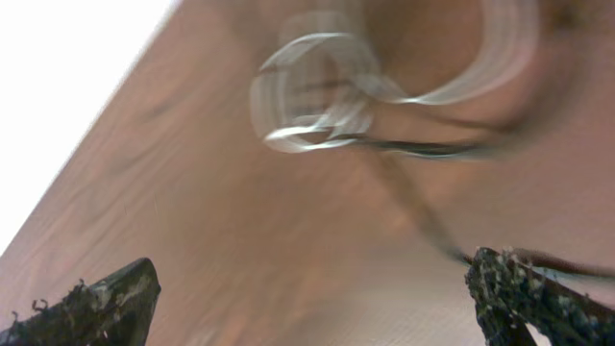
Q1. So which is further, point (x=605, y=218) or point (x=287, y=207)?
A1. point (x=287, y=207)

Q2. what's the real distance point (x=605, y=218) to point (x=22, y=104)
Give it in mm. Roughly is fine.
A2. 531 mm

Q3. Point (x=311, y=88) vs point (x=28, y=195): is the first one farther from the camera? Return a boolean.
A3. false

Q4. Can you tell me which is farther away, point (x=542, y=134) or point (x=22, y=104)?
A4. point (x=22, y=104)

